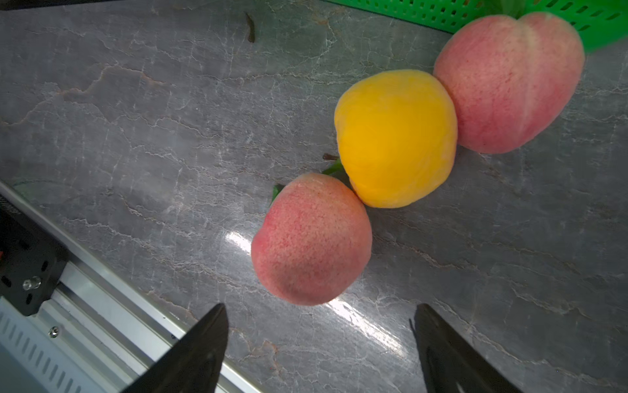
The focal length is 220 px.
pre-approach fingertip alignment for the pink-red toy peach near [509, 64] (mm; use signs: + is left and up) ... [-96, +92]
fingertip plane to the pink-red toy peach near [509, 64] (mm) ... 65
